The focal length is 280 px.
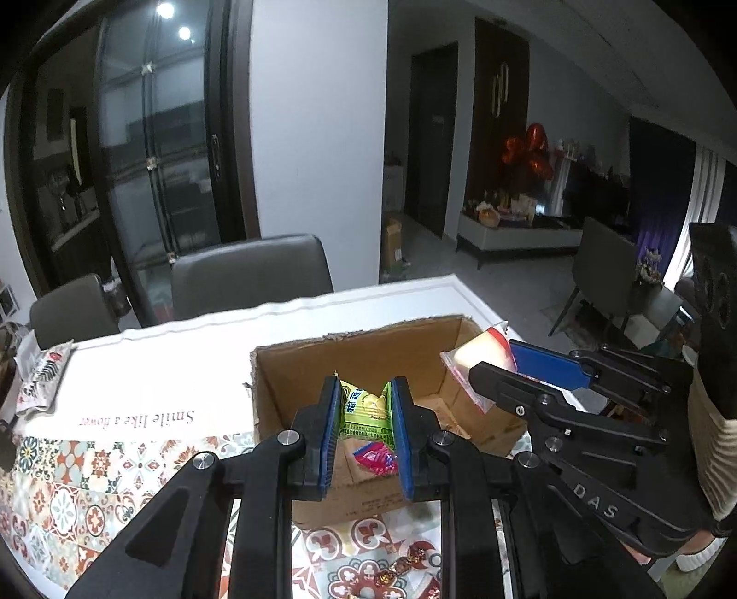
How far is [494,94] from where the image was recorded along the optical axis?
5.377 ft

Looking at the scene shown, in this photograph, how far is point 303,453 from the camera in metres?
0.075

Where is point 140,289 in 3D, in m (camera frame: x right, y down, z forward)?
(-1.262, -0.137, 1.222)

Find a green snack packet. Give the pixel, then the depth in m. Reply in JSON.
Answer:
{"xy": [366, 407], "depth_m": 0.115}

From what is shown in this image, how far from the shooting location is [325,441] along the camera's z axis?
80 millimetres

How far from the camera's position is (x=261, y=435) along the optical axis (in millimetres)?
190

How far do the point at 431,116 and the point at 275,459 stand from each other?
3.233 metres

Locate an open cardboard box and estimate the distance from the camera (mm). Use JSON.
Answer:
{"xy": [295, 368], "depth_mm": 280}

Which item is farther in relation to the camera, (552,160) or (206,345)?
(552,160)

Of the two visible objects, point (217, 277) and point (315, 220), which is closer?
point (217, 277)

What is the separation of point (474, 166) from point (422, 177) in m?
0.911

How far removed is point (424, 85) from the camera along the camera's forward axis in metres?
2.306

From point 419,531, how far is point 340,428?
0.814 ft

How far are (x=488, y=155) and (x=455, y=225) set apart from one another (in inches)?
30.23

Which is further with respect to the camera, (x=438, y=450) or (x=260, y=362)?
(x=260, y=362)

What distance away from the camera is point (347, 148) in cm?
110.8

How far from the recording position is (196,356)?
17.54 inches

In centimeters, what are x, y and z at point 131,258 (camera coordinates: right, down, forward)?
(-125.5, -29.6, 111.3)

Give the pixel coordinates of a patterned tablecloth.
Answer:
(68, 484)

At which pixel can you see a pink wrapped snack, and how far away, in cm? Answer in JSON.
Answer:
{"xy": [375, 459], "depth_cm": 28.9}

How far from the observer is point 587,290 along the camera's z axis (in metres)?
1.192
